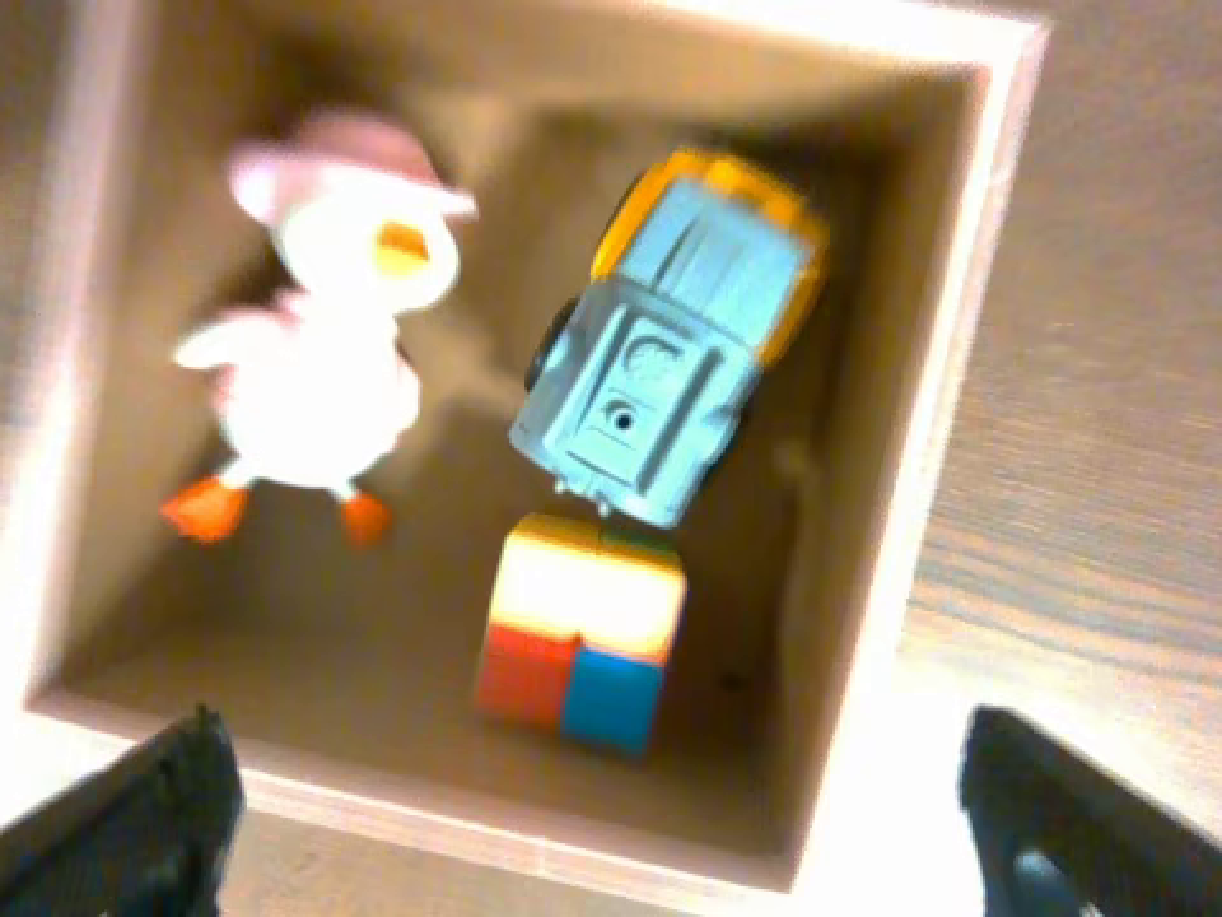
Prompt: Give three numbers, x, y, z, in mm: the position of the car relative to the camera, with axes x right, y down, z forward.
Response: (22, -28, 198)

